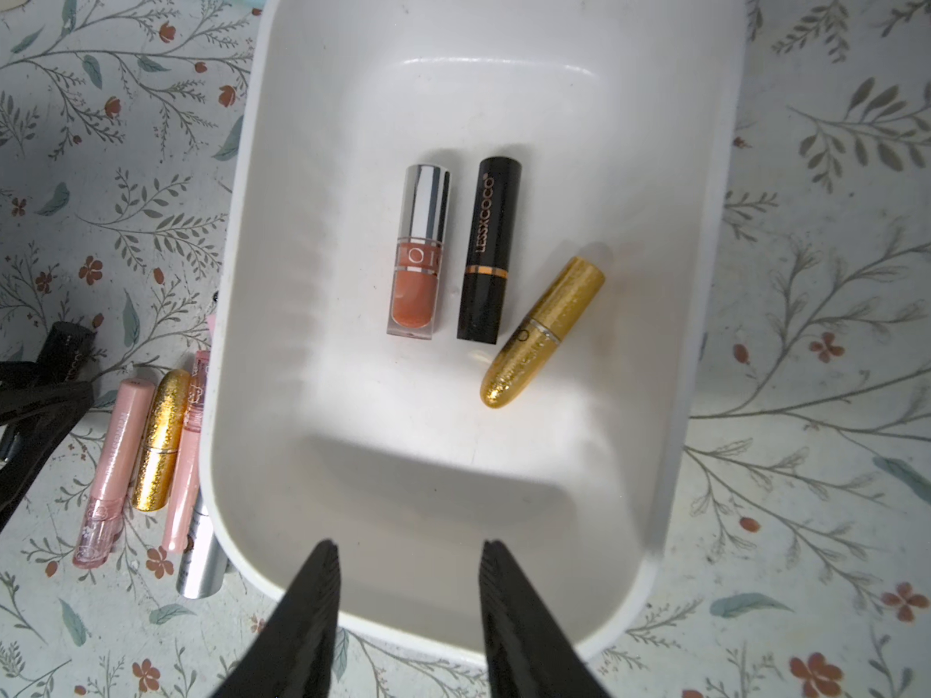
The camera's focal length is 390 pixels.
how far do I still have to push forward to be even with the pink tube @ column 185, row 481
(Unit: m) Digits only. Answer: 0.098
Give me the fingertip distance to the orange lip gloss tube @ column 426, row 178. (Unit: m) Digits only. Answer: 0.150
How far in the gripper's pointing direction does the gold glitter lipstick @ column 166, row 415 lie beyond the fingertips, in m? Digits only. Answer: 0.114
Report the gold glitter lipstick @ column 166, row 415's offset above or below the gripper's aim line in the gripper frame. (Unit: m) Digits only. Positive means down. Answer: 0.044
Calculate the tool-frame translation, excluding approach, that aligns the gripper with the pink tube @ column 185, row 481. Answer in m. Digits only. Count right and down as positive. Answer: -0.128, 0.074
